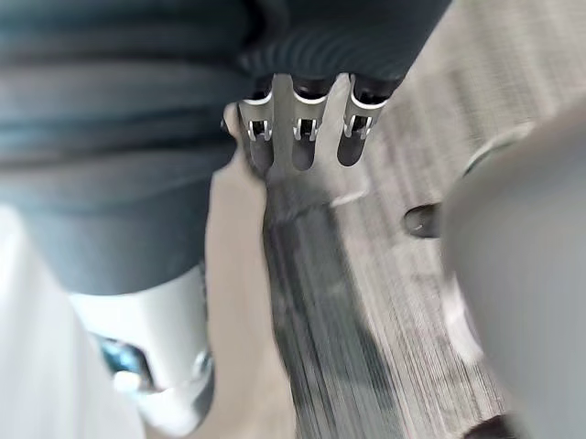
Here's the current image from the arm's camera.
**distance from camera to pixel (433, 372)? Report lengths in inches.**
roughly 19.1 inches

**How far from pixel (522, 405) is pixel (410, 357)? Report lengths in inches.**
roughly 18.3 inches

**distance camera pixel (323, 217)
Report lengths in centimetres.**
roughly 59.8 centimetres

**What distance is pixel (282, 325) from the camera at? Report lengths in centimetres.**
roughly 59.8 centimetres

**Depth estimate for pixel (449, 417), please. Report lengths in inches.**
roughly 18.3 inches

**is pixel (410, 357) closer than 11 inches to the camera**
no

